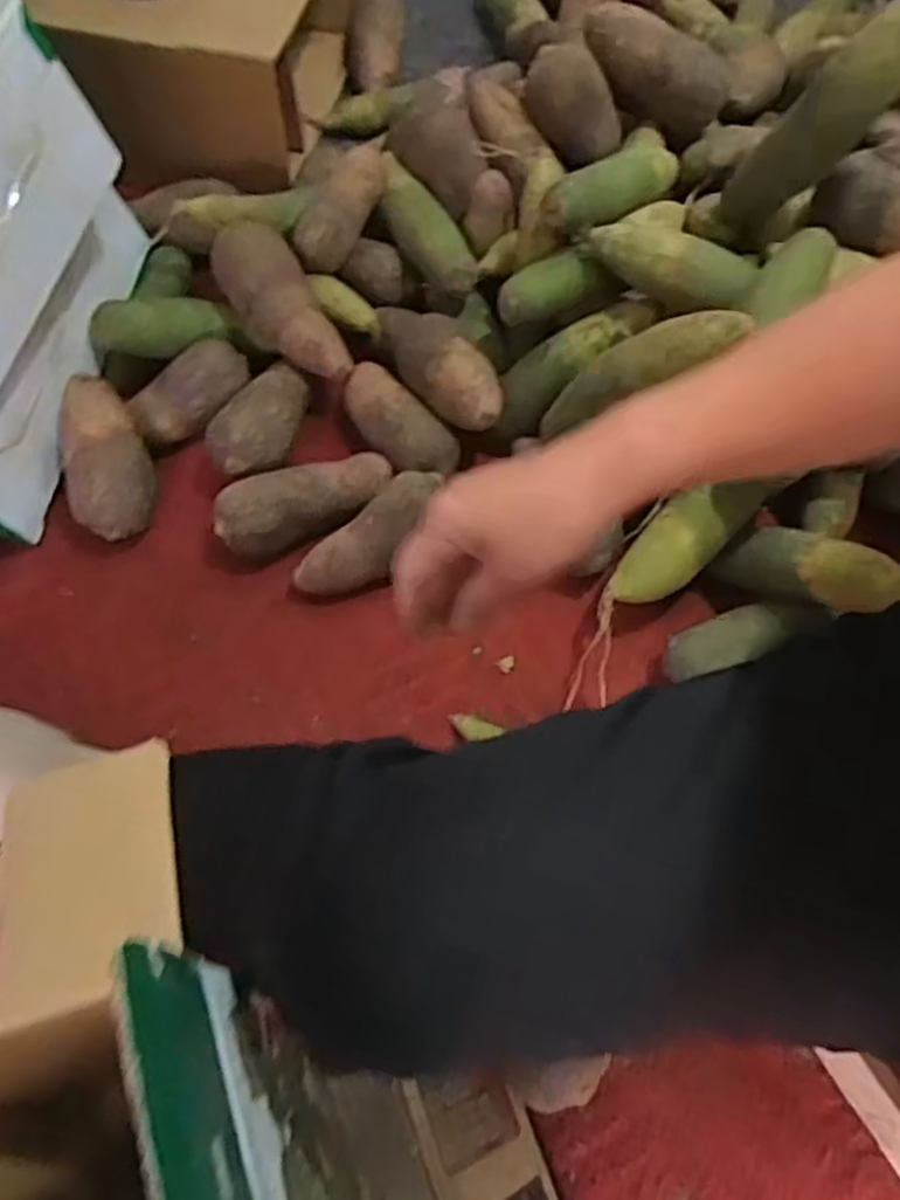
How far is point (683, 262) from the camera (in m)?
0.67
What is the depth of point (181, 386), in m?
0.76
